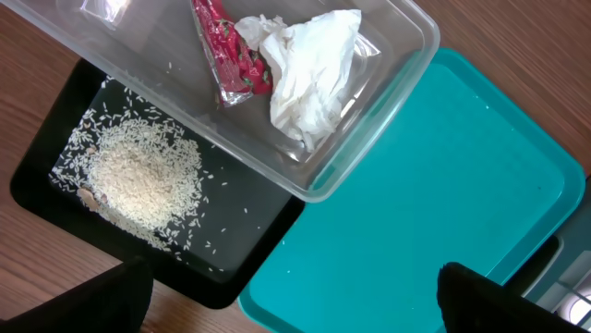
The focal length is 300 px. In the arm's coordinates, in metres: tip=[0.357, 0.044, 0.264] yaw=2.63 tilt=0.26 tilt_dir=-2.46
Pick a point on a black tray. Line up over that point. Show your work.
Black tray: at (214, 289)
Where the gripper would land: (273, 148)
Gap right in the image ≈ -0.076 m
Gap up in the image ≈ -0.184 m
Image right, in the arm's axes = (cos(yaw), sin(yaw)) = (cos(2.63), sin(2.63)) = (-0.872, 0.490)
Image up, in the arm's axes = (-sin(yaw), cos(yaw)) = (-0.490, -0.872)
Move = gap right × image right + gap up × image up = -0.076 × (-0.872, 0.490) + (-0.184) × (-0.490, -0.872) = (0.156, 0.123) m
Goal = tip + move = (0.357, 0.044) + (0.156, 0.123) = (0.513, 0.167) m
Distance to move = √(0.156² + 0.123²) = 0.199 m
Lined up before the move (within 0.02 m)? 0.199 ≥ 0.02, so no
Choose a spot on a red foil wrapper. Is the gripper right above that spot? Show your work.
Red foil wrapper: at (241, 73)
Where the gripper would land: (273, 148)
Gap right in the image ≈ -0.033 m
Gap up in the image ≈ 0.082 m
Image right, in the arm's axes = (cos(yaw), sin(yaw)) = (cos(2.63), sin(2.63)) = (-0.872, 0.490)
Image up, in the arm's axes = (-sin(yaw), cos(yaw)) = (-0.490, -0.872)
Move = gap right × image right + gap up × image up = -0.033 × (-0.872, 0.490) + 0.082 × (-0.490, -0.872) = (-0.011, -0.088) m
Goal = tip + move = (0.357, 0.044) + (-0.011, -0.088) = (0.346, -0.044) m
Distance to move = √((-0.011)² + (-0.088)²) = 0.089 m
Lined up (within 0.02 m)? 0.089 ≥ 0.02, so no
